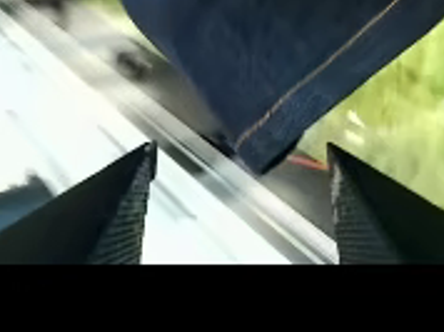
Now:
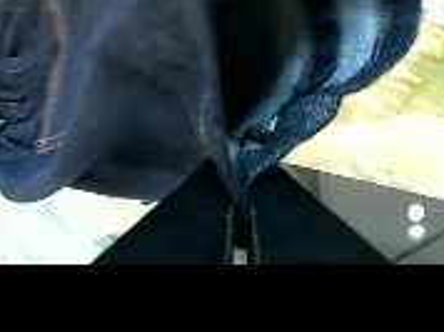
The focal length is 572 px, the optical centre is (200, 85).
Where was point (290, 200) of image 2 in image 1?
on the gripper
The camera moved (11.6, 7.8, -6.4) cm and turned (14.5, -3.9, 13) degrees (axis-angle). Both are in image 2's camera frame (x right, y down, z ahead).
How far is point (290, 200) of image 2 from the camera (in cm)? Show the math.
In image 1: it moves with the camera, so can't triangulate
Depth by eye ~ 13.0 cm
